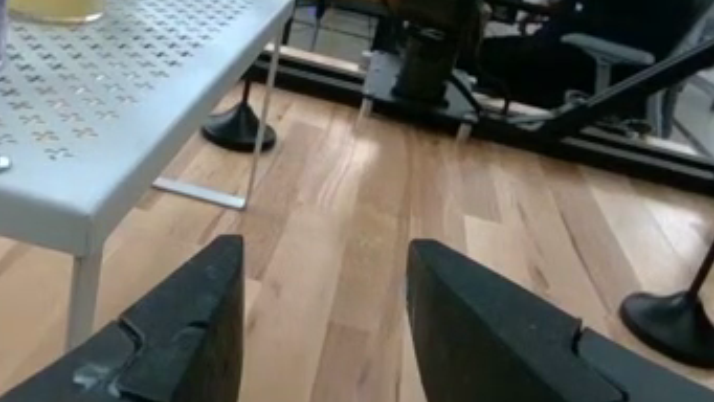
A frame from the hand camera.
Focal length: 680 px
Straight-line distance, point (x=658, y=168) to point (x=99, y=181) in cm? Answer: 76.7
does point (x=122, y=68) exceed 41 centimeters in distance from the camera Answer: No
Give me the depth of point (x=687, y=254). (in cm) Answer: 65.1
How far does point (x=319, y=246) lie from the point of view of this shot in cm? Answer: 48.5
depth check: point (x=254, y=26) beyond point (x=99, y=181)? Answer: Yes
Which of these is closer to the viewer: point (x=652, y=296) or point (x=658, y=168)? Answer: point (x=652, y=296)
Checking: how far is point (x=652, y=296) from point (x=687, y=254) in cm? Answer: 14.5
